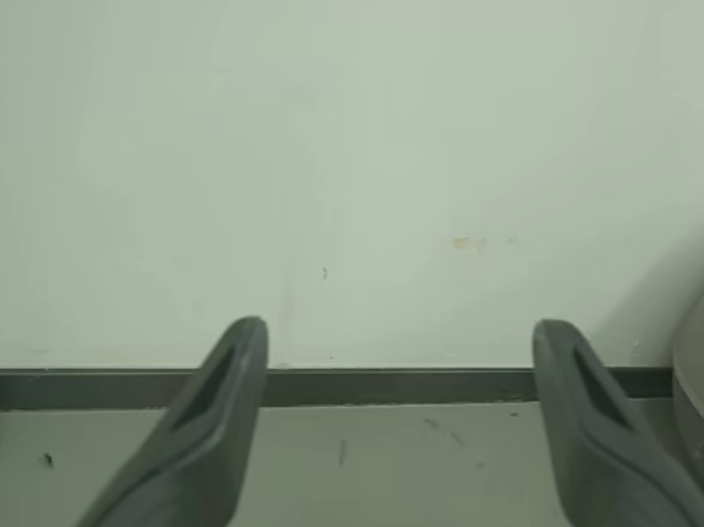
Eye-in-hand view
Find the distance between point [40, 187] and the camera. In millimetres, please. Answer in JSON. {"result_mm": 545}
checking depth order, point [125, 120] or point [45, 463] nearer the camera? Answer in JSON. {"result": "point [125, 120]"}
Say the depth of point [242, 88]. In millimetres, please. Answer in JSON. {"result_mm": 520}
What's the camera's distance to point [484, 403]? In millimetres, please. Answer in JSON. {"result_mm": 786}
